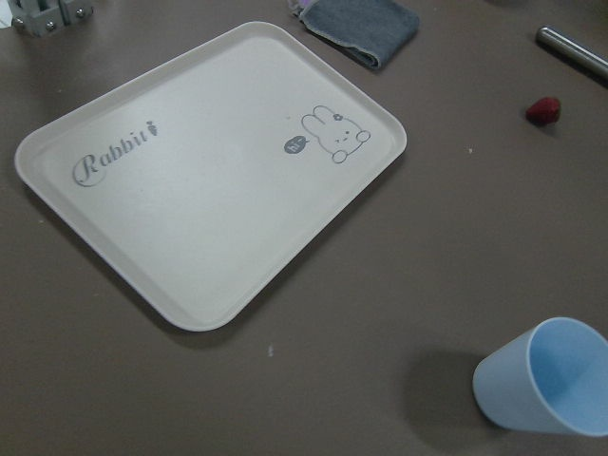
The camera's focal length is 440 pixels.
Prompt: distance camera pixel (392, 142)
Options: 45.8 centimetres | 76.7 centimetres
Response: 45.8 centimetres

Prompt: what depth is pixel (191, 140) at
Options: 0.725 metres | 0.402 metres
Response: 0.402 metres

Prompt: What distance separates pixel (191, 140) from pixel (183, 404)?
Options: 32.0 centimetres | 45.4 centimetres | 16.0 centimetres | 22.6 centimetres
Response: 22.6 centimetres

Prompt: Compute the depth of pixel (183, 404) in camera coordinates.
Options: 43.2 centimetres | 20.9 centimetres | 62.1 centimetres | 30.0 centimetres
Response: 30.0 centimetres

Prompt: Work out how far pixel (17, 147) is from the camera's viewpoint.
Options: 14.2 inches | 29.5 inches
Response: 14.2 inches

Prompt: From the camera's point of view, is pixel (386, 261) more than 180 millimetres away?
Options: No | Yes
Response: Yes

